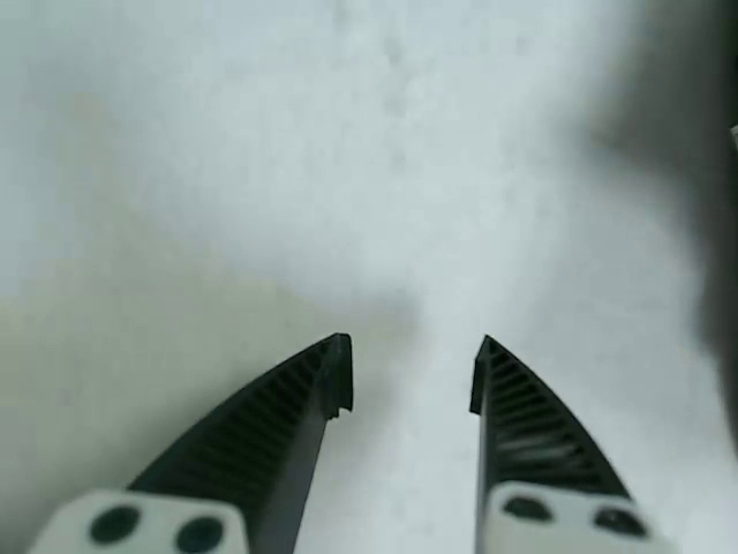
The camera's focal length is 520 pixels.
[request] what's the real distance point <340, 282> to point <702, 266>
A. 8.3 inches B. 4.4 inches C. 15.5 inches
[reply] B
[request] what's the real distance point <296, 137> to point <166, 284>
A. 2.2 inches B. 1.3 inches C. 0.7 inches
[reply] A
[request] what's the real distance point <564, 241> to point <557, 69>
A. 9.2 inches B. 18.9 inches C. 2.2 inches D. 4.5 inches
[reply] C
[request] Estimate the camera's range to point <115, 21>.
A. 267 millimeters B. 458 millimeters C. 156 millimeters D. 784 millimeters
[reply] C
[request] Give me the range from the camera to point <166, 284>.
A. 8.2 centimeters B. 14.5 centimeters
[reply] B
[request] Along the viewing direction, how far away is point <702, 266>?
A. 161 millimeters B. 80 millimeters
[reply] A
